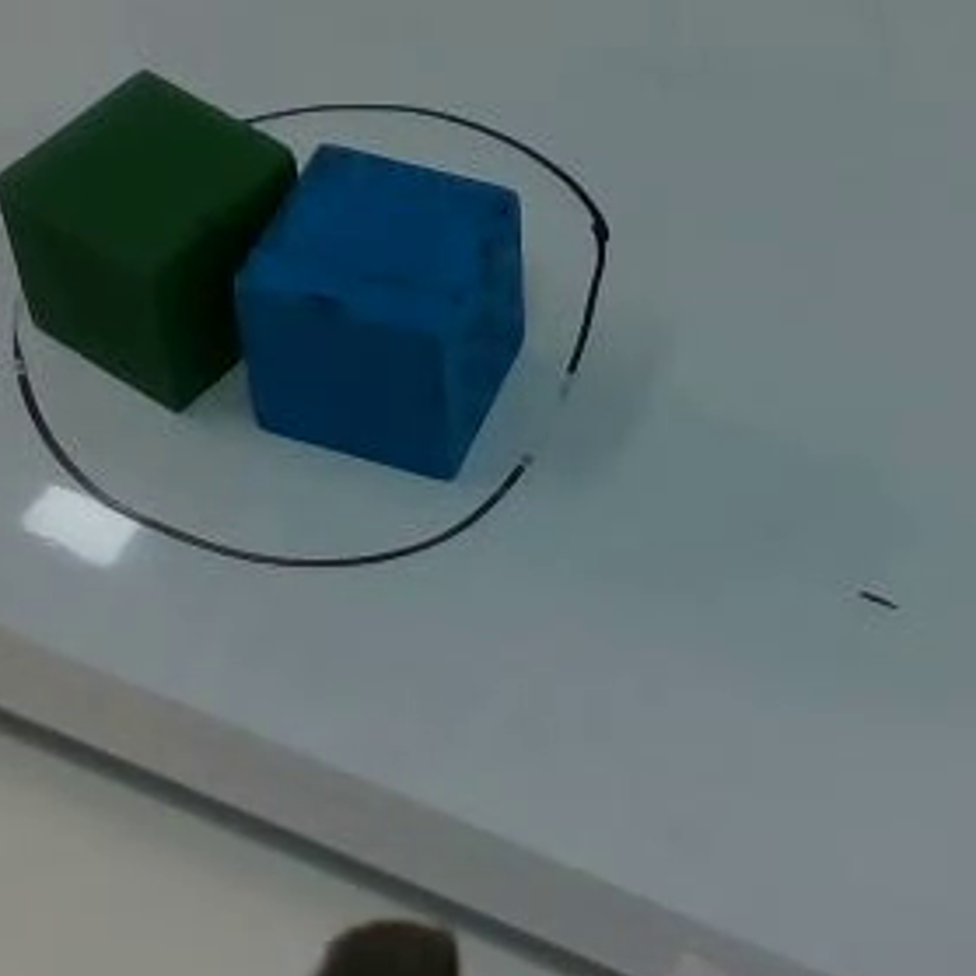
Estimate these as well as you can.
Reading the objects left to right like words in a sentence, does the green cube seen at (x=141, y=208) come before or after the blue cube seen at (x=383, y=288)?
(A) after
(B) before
B

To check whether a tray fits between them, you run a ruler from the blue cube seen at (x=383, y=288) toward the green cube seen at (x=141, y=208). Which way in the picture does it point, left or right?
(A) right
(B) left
B

